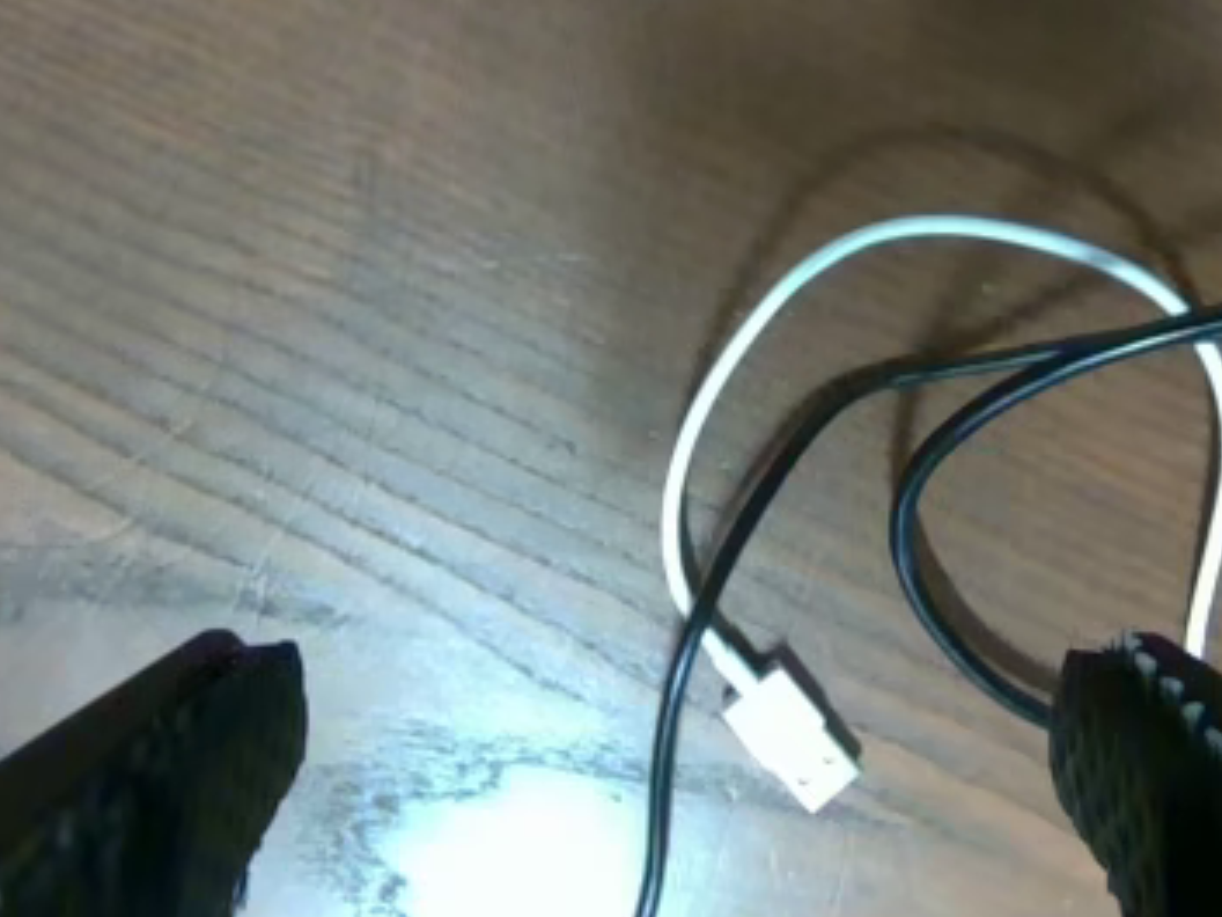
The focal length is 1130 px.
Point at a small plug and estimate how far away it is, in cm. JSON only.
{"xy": [772, 717], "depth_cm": 20.5}
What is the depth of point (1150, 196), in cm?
20.4
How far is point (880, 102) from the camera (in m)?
0.202
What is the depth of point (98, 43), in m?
0.198
